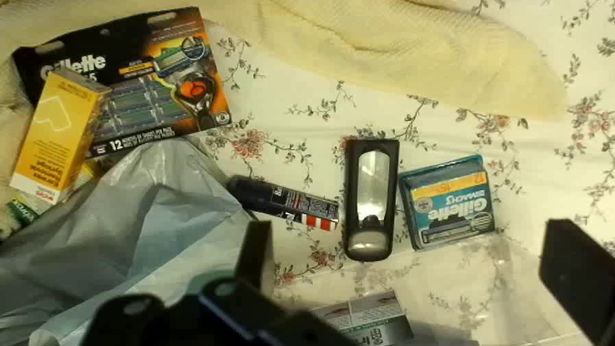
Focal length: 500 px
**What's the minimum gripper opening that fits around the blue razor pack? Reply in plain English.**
The blue razor pack is roughly 99 mm across.

